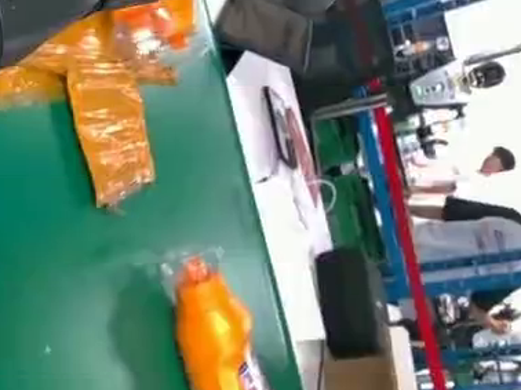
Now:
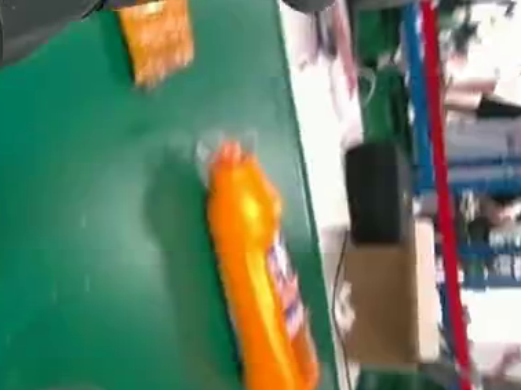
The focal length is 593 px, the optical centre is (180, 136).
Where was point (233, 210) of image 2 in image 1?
[202, 327]
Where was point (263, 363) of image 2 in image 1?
out of view
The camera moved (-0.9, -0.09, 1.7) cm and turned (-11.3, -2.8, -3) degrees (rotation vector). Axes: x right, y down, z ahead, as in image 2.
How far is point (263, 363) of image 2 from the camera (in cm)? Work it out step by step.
Same point in image 1: out of view, so can't triangulate
Depth by eye ≈ 59.9 cm
